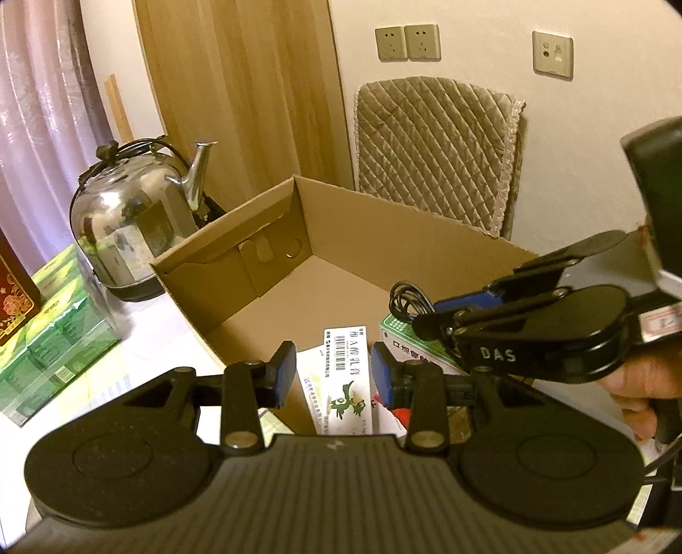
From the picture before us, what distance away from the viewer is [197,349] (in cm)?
35.7

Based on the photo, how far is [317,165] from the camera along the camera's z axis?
0.83 m

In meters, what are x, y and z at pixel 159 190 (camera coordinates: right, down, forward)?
(-0.266, -0.122, 0.418)

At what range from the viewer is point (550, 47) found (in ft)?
1.22

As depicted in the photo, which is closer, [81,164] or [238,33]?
[238,33]

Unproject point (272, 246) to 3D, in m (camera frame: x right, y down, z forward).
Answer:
(-0.080, -0.031, 0.397)

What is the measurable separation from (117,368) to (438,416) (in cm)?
43.0

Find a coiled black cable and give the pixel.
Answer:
(406, 300)

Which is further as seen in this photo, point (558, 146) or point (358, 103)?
point (358, 103)

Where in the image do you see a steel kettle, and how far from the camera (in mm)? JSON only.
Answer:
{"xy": [136, 217], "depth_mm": 403}

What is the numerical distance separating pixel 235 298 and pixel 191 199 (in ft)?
0.63

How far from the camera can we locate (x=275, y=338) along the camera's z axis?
1.175ft

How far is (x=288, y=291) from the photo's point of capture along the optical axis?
413mm

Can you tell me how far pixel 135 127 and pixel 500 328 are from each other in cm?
87.9

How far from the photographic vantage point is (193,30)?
0.44 meters

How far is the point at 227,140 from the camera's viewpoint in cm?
60.5

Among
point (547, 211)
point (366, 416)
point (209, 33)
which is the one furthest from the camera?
point (547, 211)

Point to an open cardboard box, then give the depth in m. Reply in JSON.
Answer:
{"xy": [341, 238], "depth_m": 0.393}

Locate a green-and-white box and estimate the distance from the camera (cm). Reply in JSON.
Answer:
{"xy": [400, 336], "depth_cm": 26.7}

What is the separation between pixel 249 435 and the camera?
6.2cm

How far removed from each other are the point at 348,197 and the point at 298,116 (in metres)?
0.49
